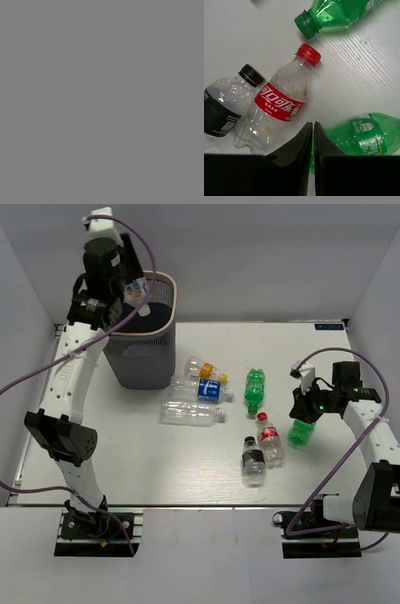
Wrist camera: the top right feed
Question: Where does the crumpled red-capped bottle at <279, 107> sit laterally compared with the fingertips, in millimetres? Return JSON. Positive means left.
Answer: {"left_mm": 43}

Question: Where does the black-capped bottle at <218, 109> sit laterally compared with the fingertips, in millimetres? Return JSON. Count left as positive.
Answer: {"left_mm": 124}

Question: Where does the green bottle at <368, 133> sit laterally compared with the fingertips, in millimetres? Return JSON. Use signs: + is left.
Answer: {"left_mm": -62}

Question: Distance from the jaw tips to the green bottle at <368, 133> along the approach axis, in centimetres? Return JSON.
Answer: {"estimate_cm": 2.0}

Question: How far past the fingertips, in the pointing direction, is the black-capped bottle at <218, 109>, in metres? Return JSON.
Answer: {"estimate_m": 0.051}

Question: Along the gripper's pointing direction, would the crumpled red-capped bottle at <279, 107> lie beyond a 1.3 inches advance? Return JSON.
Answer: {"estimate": true}

